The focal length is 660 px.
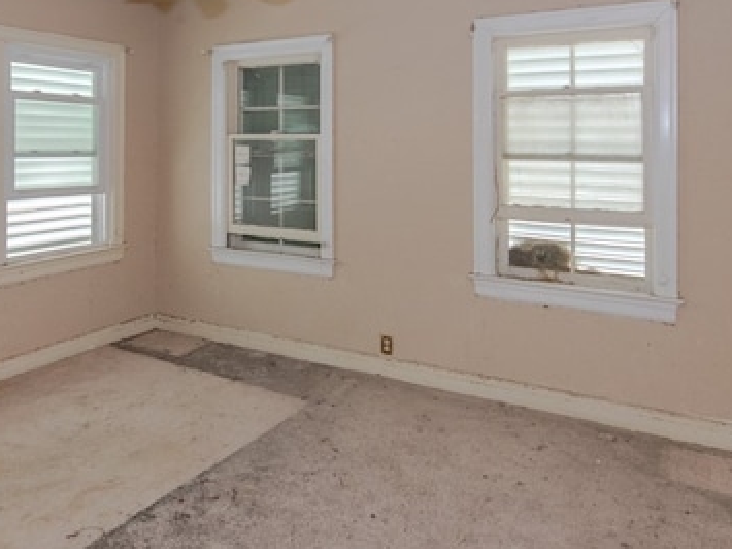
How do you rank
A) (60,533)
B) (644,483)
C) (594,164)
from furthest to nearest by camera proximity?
(594,164)
(644,483)
(60,533)

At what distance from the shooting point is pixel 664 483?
302 centimetres

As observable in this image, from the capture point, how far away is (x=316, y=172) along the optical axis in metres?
4.49

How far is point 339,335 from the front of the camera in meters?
4.49

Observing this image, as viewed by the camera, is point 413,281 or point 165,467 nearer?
point 165,467

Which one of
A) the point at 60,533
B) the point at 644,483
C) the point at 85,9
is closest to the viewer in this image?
the point at 60,533

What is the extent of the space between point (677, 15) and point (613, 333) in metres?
1.63

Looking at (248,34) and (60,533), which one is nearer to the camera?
(60,533)

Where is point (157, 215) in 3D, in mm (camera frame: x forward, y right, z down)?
(5195, -1671, -474)

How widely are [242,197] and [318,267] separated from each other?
0.89 metres

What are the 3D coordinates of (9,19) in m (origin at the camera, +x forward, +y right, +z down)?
(3.91, -2.20, -1.57)

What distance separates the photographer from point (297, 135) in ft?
14.9

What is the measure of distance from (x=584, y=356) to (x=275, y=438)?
5.68 feet

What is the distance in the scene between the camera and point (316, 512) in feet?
8.96

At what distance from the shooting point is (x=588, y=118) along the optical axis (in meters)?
3.57

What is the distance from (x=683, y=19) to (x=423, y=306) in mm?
2067

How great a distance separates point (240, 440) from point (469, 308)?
60.7 inches

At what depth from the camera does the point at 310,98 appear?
449cm

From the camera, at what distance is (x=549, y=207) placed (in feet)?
12.3

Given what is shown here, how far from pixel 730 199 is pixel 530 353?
129 centimetres

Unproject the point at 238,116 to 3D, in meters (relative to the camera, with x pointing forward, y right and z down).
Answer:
(4.82, -0.95, -1.17)

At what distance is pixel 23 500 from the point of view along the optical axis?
2.76 meters
